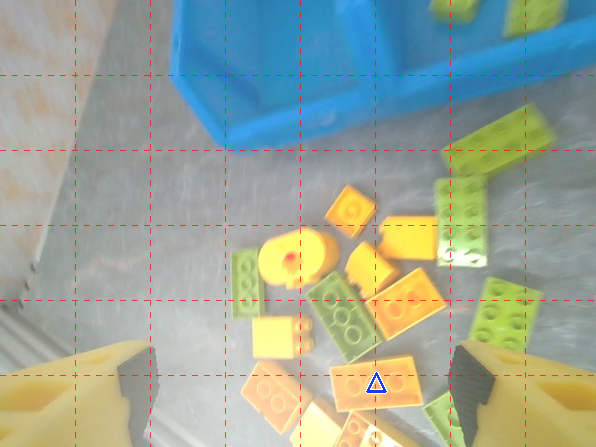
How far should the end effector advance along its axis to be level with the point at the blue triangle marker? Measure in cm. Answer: 11.6
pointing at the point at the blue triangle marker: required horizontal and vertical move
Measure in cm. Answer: right: 5.4 / down: 14.8
